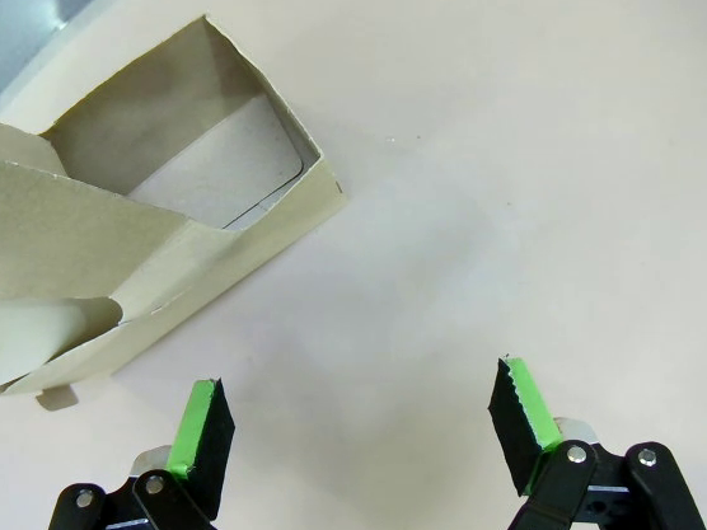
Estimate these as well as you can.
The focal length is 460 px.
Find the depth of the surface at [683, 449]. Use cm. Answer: 21.3 centimetres
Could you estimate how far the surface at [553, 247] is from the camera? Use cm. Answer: 23.0 centimetres
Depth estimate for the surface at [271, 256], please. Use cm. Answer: 23.8 centimetres
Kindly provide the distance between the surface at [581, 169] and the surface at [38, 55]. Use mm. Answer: 390 millimetres
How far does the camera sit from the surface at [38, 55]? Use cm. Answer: 27.4 centimetres
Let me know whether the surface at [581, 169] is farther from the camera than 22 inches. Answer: no
